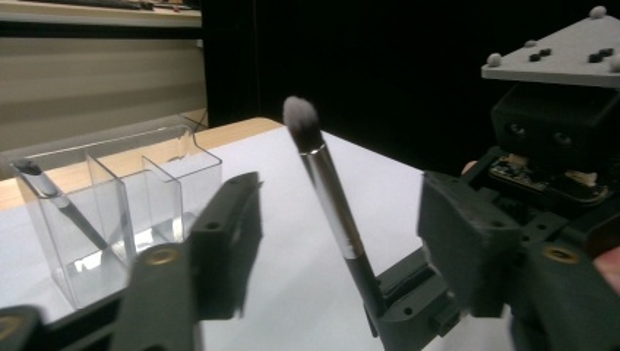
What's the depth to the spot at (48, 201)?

178 mm

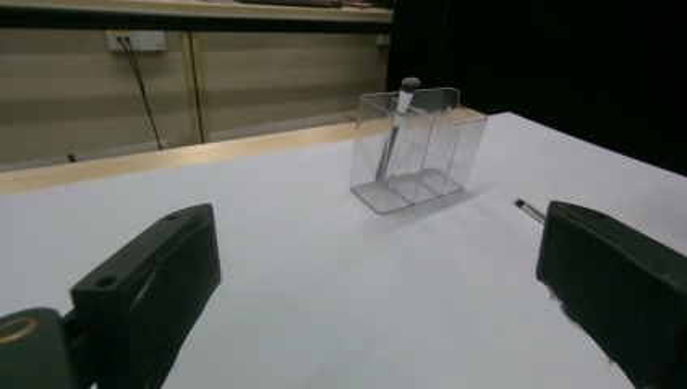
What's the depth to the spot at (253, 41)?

1398 mm

